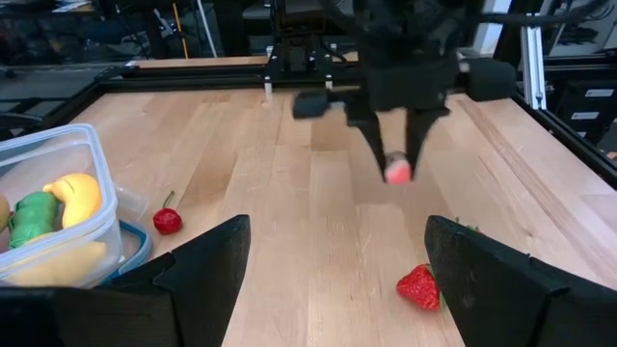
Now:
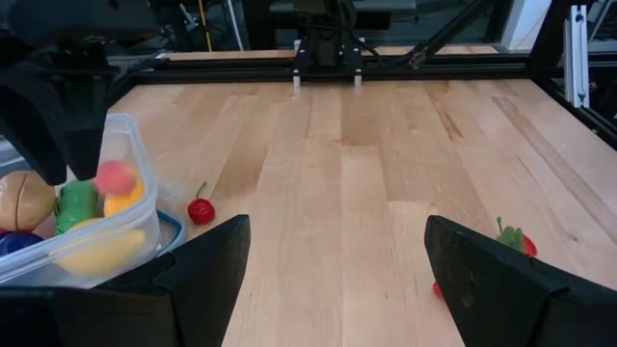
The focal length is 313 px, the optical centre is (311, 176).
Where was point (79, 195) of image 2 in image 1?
[36, 209]
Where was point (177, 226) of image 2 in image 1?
[142, 236]
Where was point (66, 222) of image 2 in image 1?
[20, 237]
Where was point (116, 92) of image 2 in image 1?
[82, 100]
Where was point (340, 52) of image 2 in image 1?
[311, 58]
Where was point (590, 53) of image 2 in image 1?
[548, 58]
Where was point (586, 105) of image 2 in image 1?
[544, 107]
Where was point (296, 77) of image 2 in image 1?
[267, 84]
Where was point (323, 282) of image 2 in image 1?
[289, 288]
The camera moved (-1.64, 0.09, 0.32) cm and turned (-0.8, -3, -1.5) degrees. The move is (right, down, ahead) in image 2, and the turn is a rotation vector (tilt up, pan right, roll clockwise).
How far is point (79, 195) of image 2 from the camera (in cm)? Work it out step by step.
Match in image 1: (36, 209)
Lens distortion: small
With the camera's turn undone = (36, 209) rotated by (0.8, 3, 1.5) degrees = (63, 197)
Disparity in x = 63 - 79 = -16 px
Pixels from centre = 63 - 311 = -248 px
Depth = (focal length * move right - pixels from centre * move ahead) / disparity = (313 * (-1.64) - (-248) * 0.32) / (-16) = (-513.32 - (-79.36)) / (-16) = -433.96 / (-16) = 27.1 cm
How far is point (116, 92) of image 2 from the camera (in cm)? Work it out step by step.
Match in image 1: (82, 100)
Lens distortion: small
With the camera's turn undone = (82, 100) rotated by (0.8, 3, 1.5) degrees = (108, 93)
Disparity in x = 108 - 116 = -8 px, too small to triangulate
Depth: about 53.3 cm
